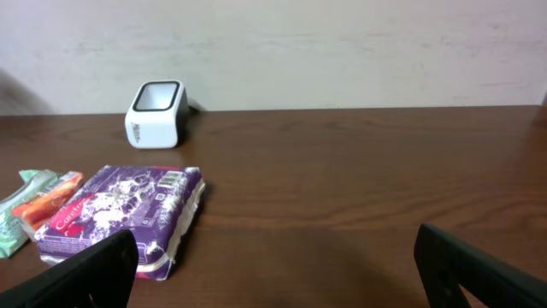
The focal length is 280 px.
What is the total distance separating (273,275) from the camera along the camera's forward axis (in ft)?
0.874

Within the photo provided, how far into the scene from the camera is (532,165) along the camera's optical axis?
15.61 inches

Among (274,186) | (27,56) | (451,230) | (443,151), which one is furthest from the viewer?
(27,56)

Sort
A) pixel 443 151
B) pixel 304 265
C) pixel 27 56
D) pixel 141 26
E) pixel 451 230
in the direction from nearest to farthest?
pixel 304 265 → pixel 451 230 → pixel 443 151 → pixel 141 26 → pixel 27 56

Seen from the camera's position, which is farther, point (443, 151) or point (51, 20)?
point (51, 20)

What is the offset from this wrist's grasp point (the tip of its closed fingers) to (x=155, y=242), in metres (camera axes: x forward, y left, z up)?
(0.146, 0.101, -0.043)

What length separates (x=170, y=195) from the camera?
11.25 inches

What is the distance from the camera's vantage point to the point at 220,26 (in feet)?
1.703

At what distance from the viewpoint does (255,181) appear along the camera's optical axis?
39.3 centimetres

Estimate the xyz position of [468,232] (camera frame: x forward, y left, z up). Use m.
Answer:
(0.299, -0.216, -0.087)

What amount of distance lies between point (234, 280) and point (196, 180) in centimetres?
12.1

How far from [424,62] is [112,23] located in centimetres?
60.6

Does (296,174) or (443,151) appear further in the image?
(443,151)

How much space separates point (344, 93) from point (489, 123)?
0.270 m

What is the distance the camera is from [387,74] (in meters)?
0.554

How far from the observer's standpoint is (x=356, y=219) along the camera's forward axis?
323mm

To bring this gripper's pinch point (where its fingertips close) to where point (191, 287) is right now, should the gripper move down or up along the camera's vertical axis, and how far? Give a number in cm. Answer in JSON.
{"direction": "down", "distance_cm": 9.2}

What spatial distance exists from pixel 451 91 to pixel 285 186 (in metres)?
0.434

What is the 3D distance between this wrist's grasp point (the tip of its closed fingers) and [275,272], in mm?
193

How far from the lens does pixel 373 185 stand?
37.5 centimetres

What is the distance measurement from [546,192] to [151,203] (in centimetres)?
47.3

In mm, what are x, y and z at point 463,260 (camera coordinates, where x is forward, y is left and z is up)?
(73, -52, -29)

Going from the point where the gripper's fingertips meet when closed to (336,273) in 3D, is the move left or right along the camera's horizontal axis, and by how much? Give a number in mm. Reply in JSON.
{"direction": "right", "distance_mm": 63}

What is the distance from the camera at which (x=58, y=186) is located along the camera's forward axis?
31.2 centimetres

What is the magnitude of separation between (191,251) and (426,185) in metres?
0.309

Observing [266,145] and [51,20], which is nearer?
[266,145]

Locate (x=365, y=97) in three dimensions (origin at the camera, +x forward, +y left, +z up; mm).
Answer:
(582, -198, 115)
